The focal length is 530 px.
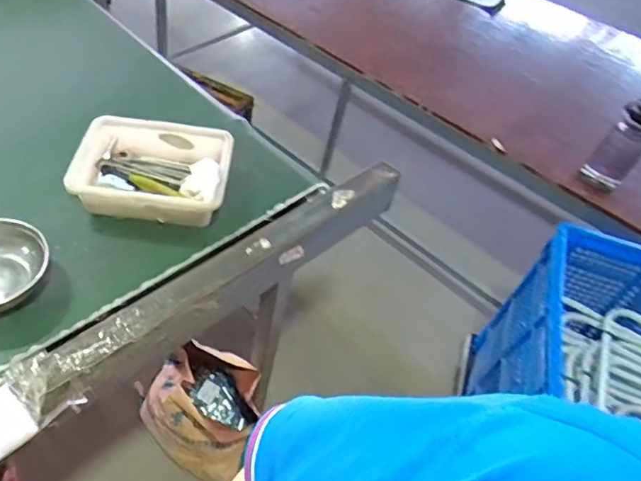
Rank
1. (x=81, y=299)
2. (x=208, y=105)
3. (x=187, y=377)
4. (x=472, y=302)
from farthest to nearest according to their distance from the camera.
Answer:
(x=472, y=302), (x=187, y=377), (x=208, y=105), (x=81, y=299)

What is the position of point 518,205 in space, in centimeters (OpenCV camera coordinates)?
(94.6, -17.8, 273.0)

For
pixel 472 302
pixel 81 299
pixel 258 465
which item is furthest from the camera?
pixel 472 302

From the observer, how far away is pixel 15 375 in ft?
1.927

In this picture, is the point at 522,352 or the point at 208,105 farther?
the point at 522,352

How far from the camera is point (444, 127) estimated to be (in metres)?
1.691

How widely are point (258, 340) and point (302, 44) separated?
1.084m

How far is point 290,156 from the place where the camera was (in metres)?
2.191

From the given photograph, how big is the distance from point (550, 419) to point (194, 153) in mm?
784

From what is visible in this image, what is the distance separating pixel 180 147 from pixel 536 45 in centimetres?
179.8

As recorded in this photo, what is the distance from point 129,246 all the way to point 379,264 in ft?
4.544

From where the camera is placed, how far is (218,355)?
1.216m

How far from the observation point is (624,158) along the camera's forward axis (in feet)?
4.953

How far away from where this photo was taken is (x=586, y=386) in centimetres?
140.8

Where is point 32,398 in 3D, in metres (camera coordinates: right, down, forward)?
(-0.335, 0.184, 0.581)

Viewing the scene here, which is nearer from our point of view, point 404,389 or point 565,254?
point 565,254

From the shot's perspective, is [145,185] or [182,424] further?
[182,424]

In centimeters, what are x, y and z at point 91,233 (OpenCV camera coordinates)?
(-36.1, -1.0, 78.8)

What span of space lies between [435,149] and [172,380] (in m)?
2.040

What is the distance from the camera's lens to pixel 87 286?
0.735m

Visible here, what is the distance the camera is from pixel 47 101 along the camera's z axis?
3.122ft

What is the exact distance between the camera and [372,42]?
1.792 metres

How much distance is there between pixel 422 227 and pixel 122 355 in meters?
1.850
